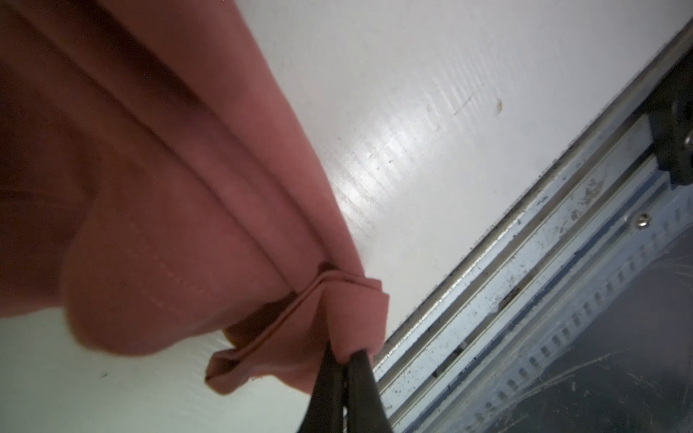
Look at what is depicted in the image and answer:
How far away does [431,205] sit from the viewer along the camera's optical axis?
0.120 m

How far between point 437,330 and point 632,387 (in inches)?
10.22

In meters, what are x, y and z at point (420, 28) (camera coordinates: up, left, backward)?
(0.068, -0.029, -0.094)

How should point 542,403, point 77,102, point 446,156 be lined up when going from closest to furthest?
1. point 77,102
2. point 446,156
3. point 542,403

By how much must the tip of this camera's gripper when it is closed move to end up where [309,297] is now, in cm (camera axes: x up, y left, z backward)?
(2.1, 1.3, -0.2)

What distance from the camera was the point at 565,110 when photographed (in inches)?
4.89

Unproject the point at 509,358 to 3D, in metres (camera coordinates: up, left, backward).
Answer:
(-0.092, -0.114, -0.168)

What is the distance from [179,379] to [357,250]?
0.325 ft

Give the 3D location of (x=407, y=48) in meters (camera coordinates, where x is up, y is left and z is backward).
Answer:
(0.062, -0.024, -0.095)

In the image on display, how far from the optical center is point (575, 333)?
181 millimetres

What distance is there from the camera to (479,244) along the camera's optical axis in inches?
5.45

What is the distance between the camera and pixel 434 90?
10.3 cm

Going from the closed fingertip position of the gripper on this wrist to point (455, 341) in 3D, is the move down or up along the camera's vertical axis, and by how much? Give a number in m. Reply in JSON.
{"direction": "down", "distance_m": 0.022}

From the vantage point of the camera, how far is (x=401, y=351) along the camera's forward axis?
0.465 ft

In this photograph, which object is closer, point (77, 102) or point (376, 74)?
point (77, 102)

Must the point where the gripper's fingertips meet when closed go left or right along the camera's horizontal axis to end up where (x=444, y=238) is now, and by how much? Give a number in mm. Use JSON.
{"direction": "right", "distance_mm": 53}

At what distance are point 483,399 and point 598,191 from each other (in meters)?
0.150

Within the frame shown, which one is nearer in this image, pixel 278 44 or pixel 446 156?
pixel 278 44

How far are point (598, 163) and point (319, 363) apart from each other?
18.5 cm

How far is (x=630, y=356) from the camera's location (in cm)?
21.6

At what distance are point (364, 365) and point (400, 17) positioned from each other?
116 millimetres

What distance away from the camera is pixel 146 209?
7.5 centimetres

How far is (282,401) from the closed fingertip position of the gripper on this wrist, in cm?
6.7

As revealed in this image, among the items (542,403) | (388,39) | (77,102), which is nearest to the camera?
(77,102)

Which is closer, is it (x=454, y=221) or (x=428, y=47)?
(x=428, y=47)

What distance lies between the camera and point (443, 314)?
144mm

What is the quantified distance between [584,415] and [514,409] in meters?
0.106
